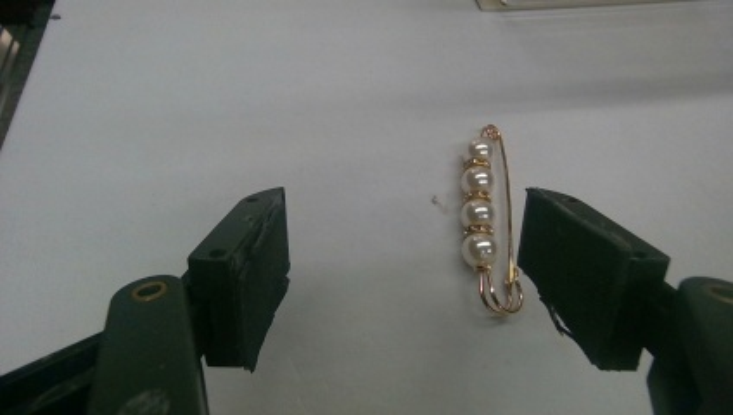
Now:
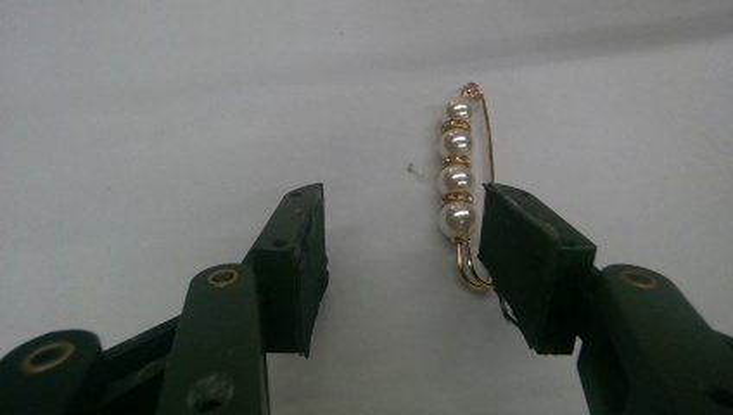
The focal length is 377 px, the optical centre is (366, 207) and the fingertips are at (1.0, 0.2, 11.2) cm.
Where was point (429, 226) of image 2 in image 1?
[452, 254]
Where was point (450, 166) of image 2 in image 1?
[472, 201]
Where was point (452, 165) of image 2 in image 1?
[474, 199]
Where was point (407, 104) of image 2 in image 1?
[431, 141]
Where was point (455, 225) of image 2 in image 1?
[477, 255]
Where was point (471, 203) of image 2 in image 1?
[491, 235]
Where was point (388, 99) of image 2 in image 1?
[413, 135]
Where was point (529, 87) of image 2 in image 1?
[542, 131]
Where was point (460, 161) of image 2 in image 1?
[482, 196]
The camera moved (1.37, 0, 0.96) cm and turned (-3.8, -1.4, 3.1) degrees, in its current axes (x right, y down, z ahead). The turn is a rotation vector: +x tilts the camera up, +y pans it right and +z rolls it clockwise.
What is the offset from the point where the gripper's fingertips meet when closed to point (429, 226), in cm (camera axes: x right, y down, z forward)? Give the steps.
Match in image 1: (452, 254)
Lens distortion: small
Without the rotation = (452, 254) rotated by (3.8, 1.4, -3.1) degrees = (463, 224)
Disparity in x = 463 - 429 = 34 px
Pixels from centre = 463 - 366 = 97 px
Depth = (focal length * move right - pixels from centre * move ahead) / disparity = (377 * 1.37 - 97 * 0.96) / 34 = (516.49 - 93.12) / 34 = 423.37 / 34 = 12.5 cm
Right of the camera = (x - centre x) * depth / focal length = (429 - 366) * 12.5 / 377 = 2.1 cm
Down from the camera = (y - centre y) * depth / focal length = (226 - 207) * 12.5 / 377 = 0.6 cm
From the fingertips = (right, down, depth) - fingertips = (2.1, 0.6, 12.5) - (1.0, 0.2, 11.2) = (1.1, 0.4, 1.3) cm
Between the fingers? maybe
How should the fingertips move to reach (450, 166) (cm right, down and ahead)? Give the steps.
Match in image 1: (472, 201)
Lens distortion: small
Without the rotation = (472, 201) rotated by (3.8, 1.4, -3.1) degrees = (481, 170)
Disparity in x = 481 - 450 = 31 px
Pixels from centre = 481 - 366 = 115 px
Depth = (focal length * move right - pixels from centre * move ahead) / disparity = (377 * 1.37 - 115 * 0.96) / 31 = (516.49 - 110.4) / 31 = 406.09 / 31 = 13.1 cm
Right of the camera = (x - centre x) * depth / focal length = (450 - 366) * 13.1 / 377 = 2.9 cm
Down from the camera = (y - centre y) * depth / focal length = (166 - 207) * 13.1 / 377 = -1.4 cm
From the fingertips = (right, down, depth) - fingertips = (2.9, -1.4, 13.1) - (1.0, 0.2, 11.2) = (1.9, -1.6, 1.9) cm
Between the fingers? no
